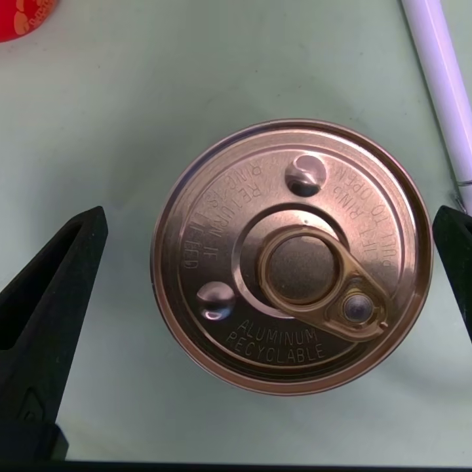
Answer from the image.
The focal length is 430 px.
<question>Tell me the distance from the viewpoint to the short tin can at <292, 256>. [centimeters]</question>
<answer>10.3 centimeters</answer>
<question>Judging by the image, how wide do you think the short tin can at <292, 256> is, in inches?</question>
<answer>2.8 inches</answer>
